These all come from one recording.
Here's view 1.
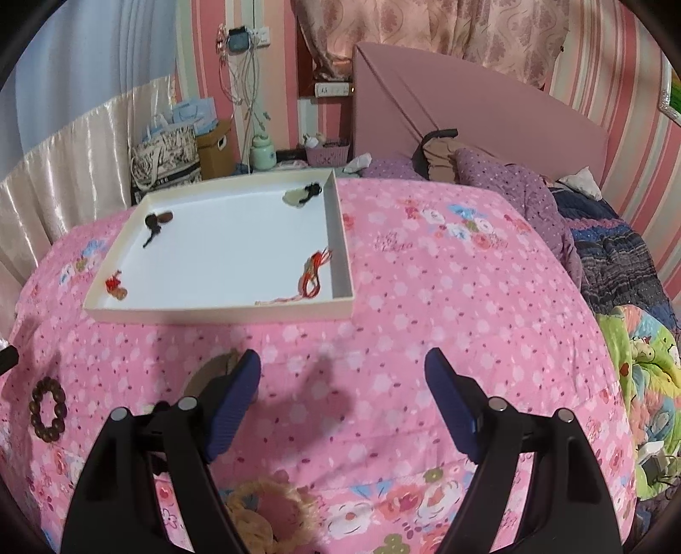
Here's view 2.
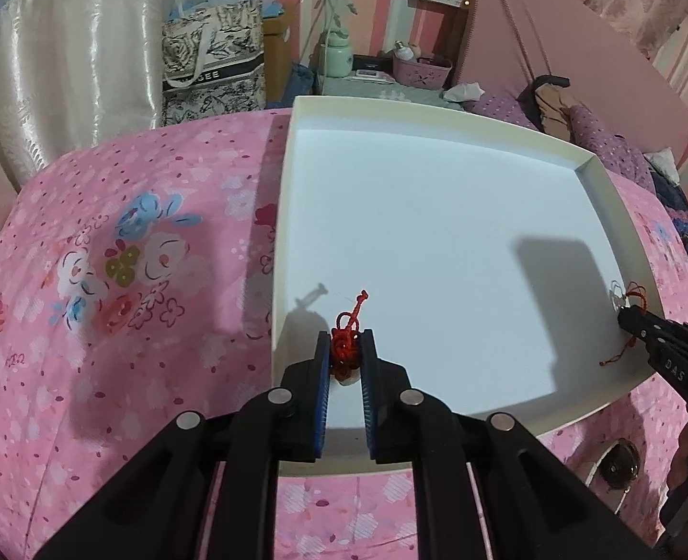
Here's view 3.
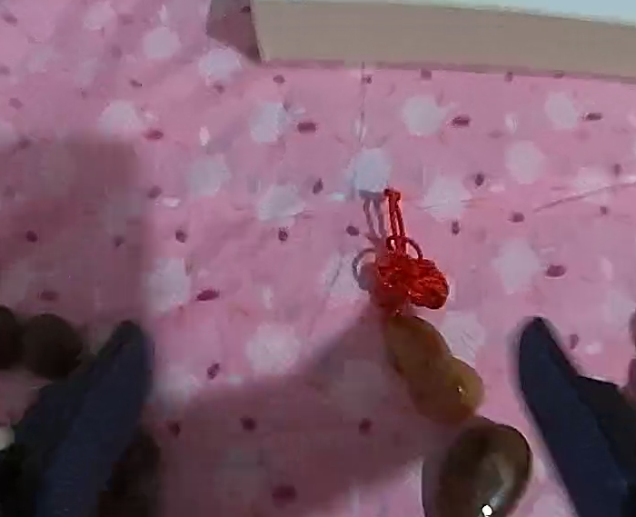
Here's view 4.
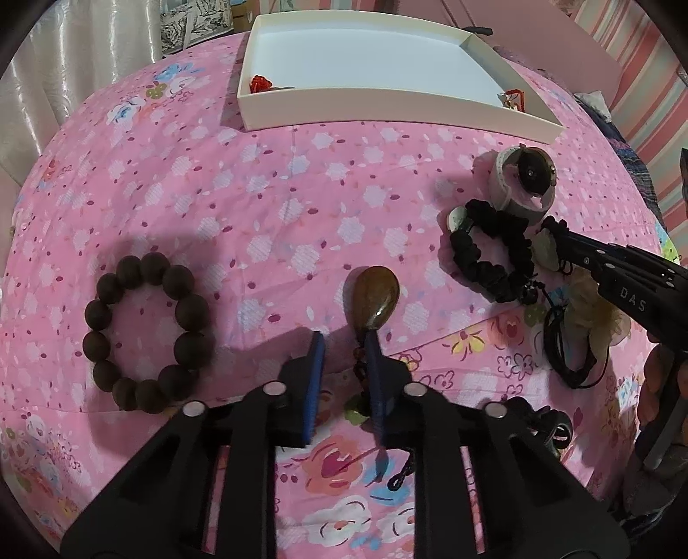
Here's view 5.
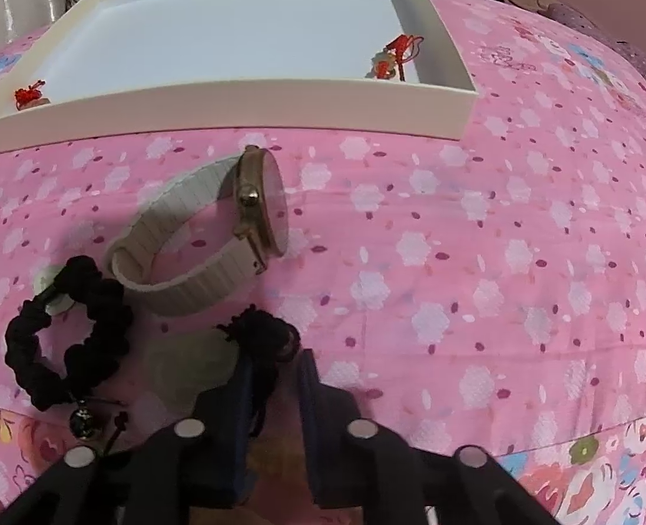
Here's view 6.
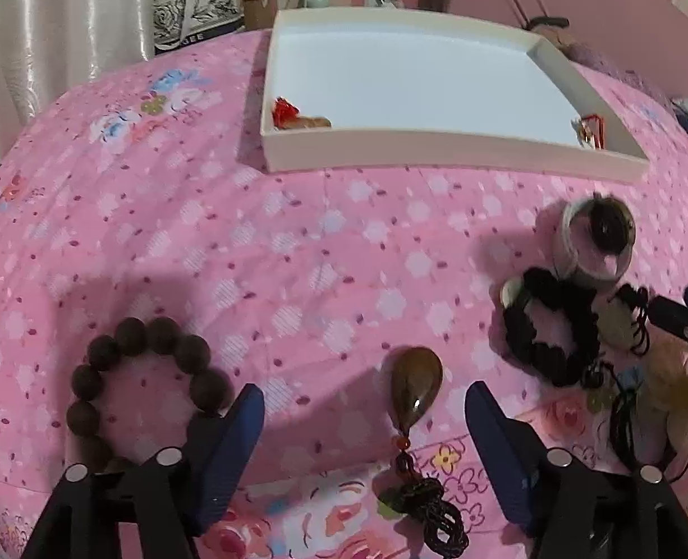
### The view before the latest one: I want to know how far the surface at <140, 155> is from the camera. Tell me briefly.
Estimated at 0.176 meters.

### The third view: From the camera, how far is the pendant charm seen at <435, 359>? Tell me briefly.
0.150 meters or so.

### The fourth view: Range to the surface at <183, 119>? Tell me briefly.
Looks like 0.172 meters.

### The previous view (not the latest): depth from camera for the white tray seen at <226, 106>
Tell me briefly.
The white tray seen at <226, 106> sits about 0.168 meters away.

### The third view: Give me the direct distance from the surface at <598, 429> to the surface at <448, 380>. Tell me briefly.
My estimate is 0.070 meters.

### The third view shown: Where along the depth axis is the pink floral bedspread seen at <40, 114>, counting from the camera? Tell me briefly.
0.185 meters or so.

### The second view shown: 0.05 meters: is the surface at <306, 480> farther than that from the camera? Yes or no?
Yes.

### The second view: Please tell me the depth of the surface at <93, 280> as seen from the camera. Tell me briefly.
About 0.138 meters.

